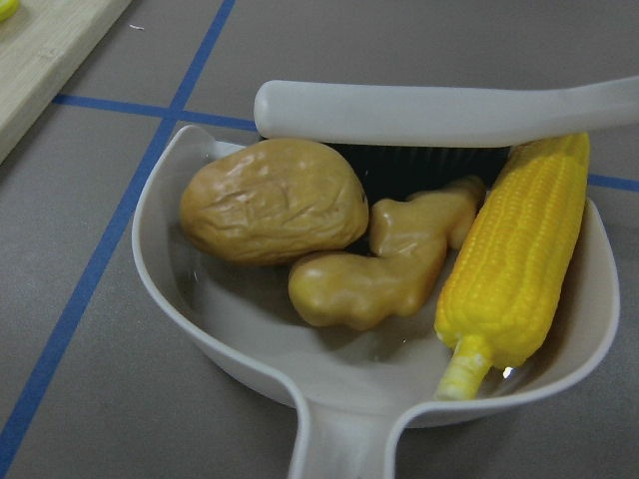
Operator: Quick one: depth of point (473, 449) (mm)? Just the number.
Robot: 205
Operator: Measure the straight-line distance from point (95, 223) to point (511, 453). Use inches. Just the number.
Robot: 9.5
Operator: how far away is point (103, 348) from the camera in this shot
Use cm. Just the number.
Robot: 22.1
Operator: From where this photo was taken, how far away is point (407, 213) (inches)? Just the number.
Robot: 8.8
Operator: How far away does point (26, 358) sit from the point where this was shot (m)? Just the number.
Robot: 0.216
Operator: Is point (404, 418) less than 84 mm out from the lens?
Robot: no
